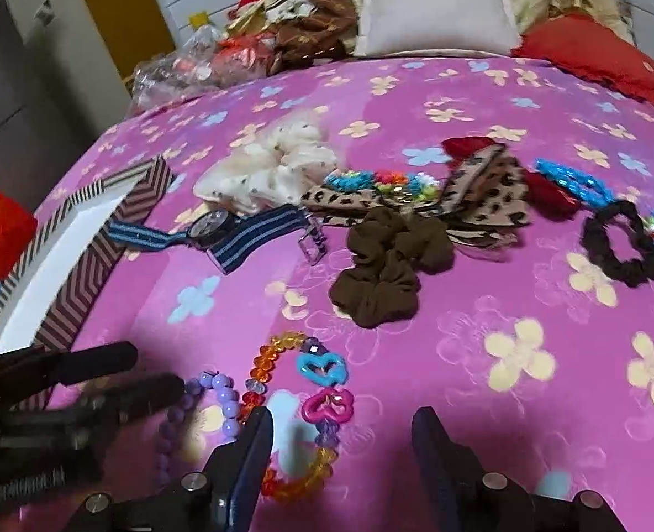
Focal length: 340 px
Depth to pixel [511, 530], please. Use centimetres. Leave out the unit.
4.5
Depth-wise, how much farther is pixel [512, 136] than pixel [411, 412], in centimetres? Leave out the unit.
14.3
What distance separates pixel [281, 59] from the camera, in centimetres? Leave out the unit.
79.1
How far away does pixel [489, 63] sit from the point where this was shot, in centimetres? Leave out the unit.
45.0
Does pixel [419, 223] lie beyond 30 cm of the camera? True or false?
false
How far away from the viewer does pixel [546, 441] sit, in centimetres? Leave out the unit.
10.7
Report the point-to-point distance between pixel [281, 59] and pixel [411, 412]. Use centimetres. Leave out the unit.
92.2
